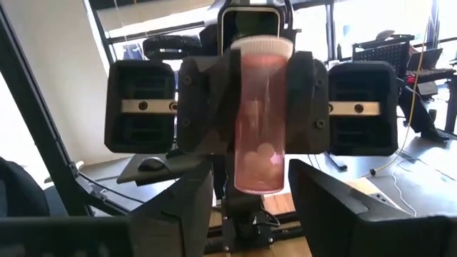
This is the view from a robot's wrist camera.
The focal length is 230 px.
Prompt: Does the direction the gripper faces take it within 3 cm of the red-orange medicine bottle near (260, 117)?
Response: Yes.

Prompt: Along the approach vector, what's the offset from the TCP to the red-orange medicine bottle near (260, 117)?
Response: Roughly 1.6 cm.

